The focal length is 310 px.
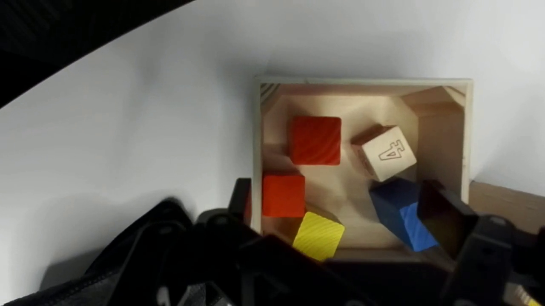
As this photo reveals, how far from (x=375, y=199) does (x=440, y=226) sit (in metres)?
0.104

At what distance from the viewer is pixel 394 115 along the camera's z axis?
24.9cm

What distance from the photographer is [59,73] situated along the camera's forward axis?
0.243 meters

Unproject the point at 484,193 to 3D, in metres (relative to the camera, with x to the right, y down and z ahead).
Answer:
(0.157, 0.029, 0.234)

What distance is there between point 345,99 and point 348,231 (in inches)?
4.24

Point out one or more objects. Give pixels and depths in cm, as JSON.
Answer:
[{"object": "single wooden box", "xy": [362, 83], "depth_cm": 19.2}]

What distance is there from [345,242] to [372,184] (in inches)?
2.05

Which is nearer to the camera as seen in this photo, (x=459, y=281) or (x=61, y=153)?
(x=459, y=281)

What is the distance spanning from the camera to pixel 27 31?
1004 millimetres

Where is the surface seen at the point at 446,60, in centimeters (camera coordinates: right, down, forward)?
(13.7, -7.5, 25.0)

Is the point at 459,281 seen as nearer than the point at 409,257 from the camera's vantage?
Yes

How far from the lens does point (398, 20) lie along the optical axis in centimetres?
24.6

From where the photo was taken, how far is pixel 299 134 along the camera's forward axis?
0.204 m

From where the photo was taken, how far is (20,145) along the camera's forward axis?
0.808ft

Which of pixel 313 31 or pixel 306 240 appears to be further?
pixel 313 31

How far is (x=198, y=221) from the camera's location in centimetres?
11.9

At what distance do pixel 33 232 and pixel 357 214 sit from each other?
0.262 meters

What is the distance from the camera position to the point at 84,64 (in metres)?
0.243
